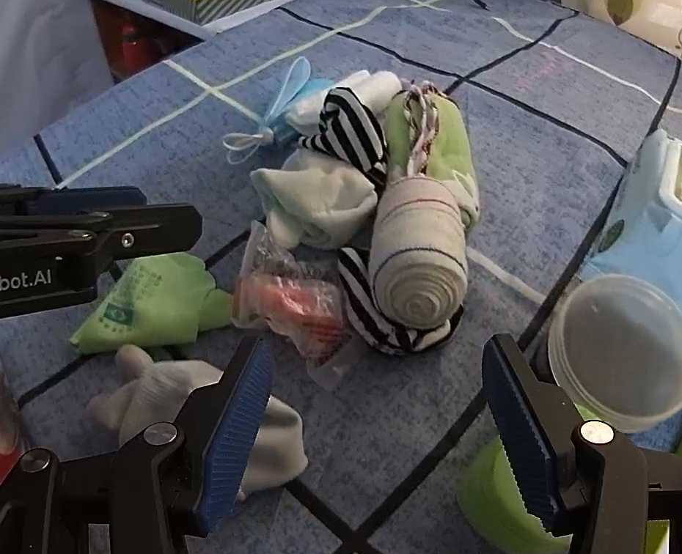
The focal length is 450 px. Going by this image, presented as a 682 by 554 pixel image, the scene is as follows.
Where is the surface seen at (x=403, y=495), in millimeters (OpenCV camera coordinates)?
(26, 96, 180)

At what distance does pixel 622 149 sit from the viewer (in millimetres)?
301

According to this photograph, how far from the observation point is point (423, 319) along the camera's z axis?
7.56 inches

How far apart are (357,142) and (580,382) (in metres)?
0.169

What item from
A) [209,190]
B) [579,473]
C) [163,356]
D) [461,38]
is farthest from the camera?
[461,38]

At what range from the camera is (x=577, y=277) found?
23.8cm

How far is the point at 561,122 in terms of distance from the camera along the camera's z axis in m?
0.321

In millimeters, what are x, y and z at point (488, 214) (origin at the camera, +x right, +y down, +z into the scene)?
(93, -39, 272)

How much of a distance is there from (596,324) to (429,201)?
96mm

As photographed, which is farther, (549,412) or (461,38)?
(461,38)

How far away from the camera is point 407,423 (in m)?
0.201

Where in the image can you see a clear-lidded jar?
(625,346)

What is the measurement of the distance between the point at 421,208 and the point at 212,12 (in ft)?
1.478

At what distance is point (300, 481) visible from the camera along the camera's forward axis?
7.31 inches

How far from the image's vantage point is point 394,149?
0.879 feet

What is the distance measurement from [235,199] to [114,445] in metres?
0.170

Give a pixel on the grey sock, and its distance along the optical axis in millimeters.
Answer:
[155, 389], 167 millimeters

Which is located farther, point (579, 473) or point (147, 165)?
point (147, 165)

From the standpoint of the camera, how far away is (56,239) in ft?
0.329

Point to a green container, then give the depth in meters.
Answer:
(493, 492), 0.131 meters
